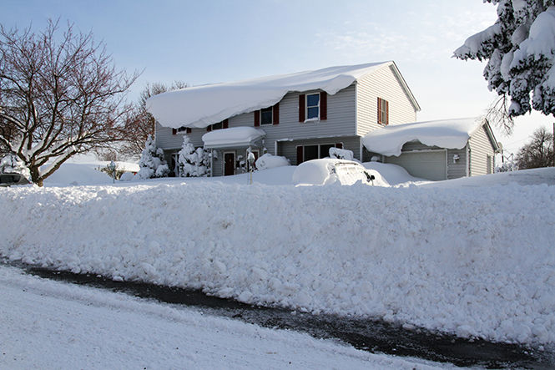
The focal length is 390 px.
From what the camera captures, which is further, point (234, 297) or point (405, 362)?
point (234, 297)

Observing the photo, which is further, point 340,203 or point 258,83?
point 258,83

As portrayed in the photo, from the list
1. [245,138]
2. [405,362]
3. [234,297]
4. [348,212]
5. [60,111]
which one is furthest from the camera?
[245,138]

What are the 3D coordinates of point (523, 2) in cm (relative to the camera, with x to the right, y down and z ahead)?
(731, -540, 1155)

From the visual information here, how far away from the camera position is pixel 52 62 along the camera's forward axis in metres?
19.0

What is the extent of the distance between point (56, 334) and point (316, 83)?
19.3 metres

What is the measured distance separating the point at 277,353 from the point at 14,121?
19191 millimetres

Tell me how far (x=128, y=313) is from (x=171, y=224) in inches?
114

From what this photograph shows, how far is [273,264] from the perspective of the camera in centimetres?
631

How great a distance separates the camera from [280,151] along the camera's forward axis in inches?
928

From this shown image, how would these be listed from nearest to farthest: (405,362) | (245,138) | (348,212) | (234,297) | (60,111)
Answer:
1. (405,362)
2. (234,297)
3. (348,212)
4. (60,111)
5. (245,138)

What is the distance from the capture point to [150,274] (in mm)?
6613

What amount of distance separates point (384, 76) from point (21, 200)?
21.0m

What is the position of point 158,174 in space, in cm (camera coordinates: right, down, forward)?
(-817, -75, 2683)

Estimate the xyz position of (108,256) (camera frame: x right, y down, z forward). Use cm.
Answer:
(-321, 136, 740)

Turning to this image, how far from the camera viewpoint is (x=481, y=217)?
6.21m

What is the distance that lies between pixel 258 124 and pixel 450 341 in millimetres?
20662

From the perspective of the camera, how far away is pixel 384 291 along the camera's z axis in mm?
5430

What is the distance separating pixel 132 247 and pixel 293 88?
16.7 meters

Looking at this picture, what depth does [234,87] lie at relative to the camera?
2514cm

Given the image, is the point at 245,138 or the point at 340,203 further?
the point at 245,138

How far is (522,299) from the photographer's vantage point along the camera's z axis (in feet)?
16.1

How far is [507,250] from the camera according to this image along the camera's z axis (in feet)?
18.6
